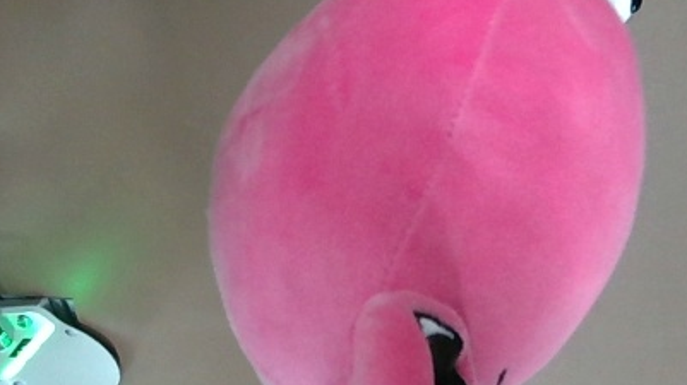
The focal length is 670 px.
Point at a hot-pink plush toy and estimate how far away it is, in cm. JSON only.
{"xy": [429, 165], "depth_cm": 17.6}
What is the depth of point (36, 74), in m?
0.56
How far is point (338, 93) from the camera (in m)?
0.18
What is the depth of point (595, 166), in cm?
20.6
